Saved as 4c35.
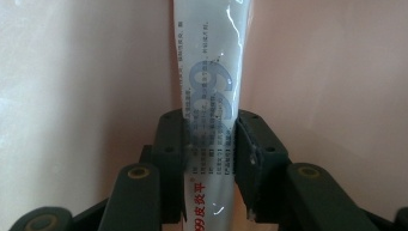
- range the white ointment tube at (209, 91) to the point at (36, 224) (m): 0.062
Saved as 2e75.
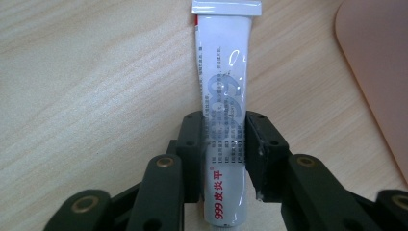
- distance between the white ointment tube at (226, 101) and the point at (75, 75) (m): 0.073
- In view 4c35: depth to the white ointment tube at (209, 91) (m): 0.090
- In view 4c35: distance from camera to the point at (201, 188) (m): 0.095
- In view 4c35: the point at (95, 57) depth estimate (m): 0.100
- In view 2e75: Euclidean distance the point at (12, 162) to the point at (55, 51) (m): 0.055
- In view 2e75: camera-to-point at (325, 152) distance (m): 0.130
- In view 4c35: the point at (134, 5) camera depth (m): 0.104
